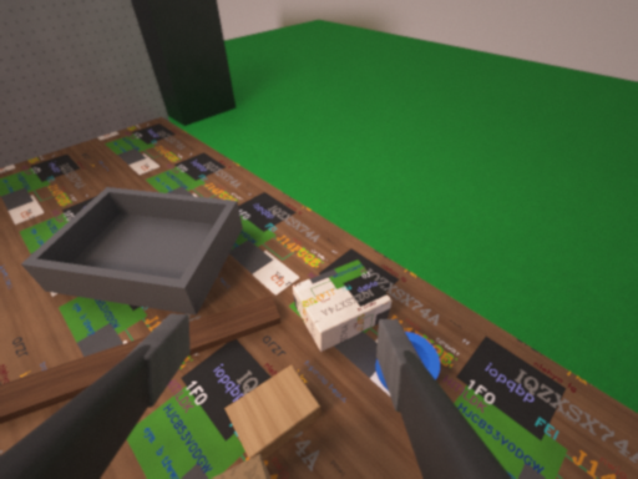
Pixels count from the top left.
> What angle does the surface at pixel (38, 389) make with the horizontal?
0 deg
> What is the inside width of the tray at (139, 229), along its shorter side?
0.109 metres
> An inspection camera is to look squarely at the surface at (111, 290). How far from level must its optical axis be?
0 deg
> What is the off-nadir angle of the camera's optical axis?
47 deg
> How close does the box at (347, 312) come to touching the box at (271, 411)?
0.030 metres
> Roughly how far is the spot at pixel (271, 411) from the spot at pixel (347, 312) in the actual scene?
0.094 metres
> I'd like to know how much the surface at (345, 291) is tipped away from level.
0 deg
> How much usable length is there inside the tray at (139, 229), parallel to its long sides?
0.146 metres
